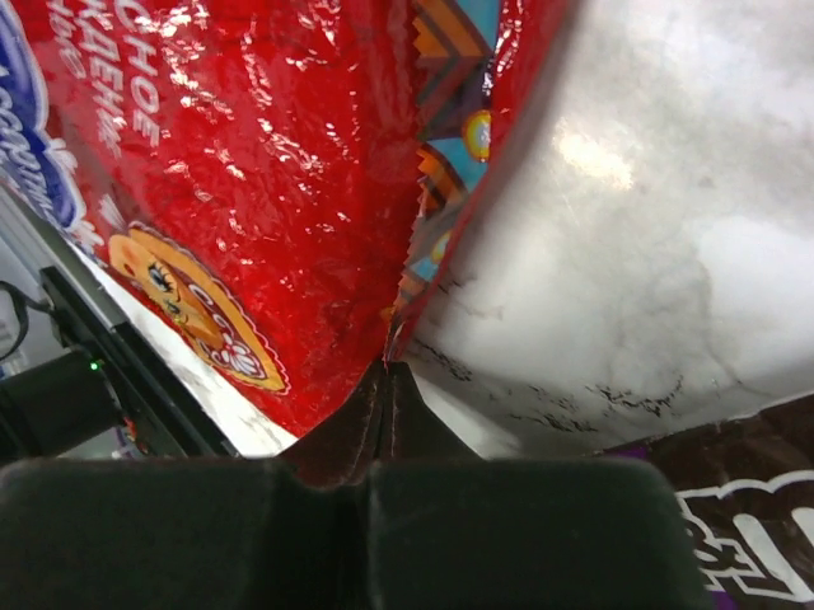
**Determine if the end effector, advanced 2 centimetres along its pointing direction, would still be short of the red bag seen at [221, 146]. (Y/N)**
N

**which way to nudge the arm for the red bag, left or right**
left

